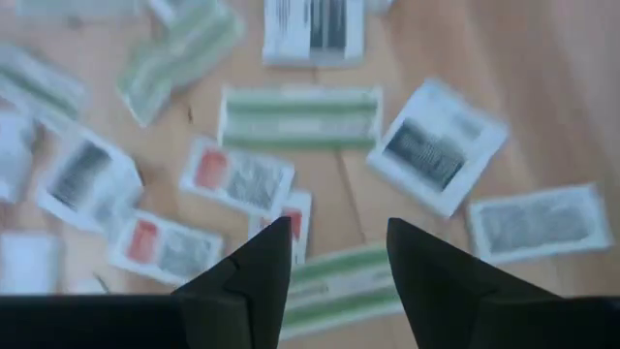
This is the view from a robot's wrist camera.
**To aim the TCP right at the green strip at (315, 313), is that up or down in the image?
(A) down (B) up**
A

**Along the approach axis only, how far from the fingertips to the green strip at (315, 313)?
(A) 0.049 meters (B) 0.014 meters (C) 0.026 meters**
C

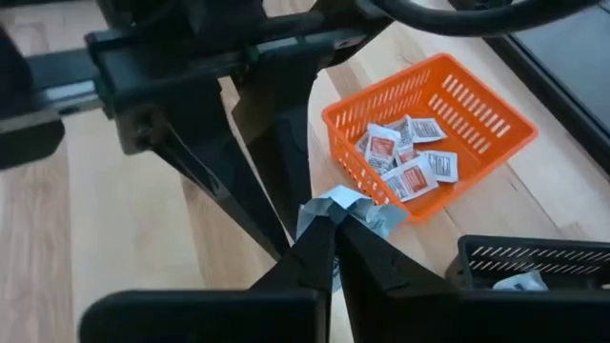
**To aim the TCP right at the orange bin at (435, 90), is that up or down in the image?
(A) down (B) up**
B

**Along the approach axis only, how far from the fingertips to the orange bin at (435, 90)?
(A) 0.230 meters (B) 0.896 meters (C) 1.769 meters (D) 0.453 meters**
A

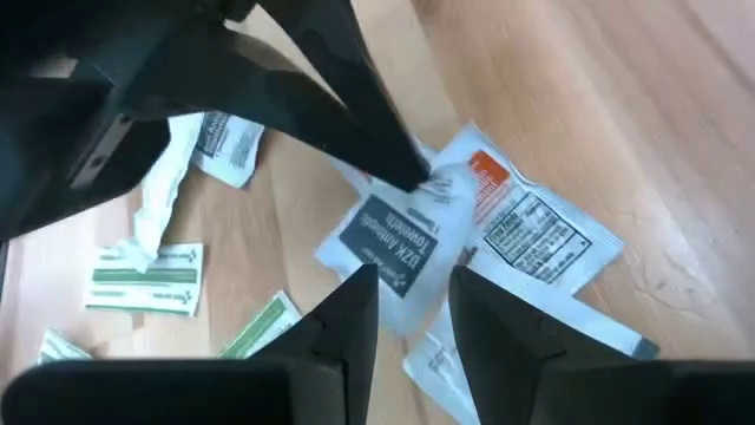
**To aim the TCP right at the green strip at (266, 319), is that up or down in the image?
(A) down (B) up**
A

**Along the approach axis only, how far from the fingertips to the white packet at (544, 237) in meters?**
0.013 meters.

